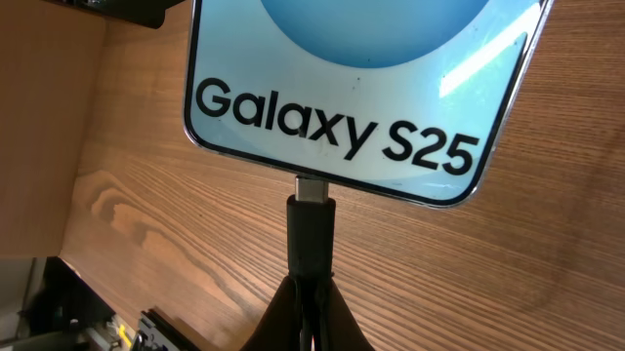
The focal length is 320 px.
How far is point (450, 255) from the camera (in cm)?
28.7
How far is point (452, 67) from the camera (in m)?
0.063
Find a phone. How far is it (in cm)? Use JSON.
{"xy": [350, 92], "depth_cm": 6.7}
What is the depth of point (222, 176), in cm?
46.2
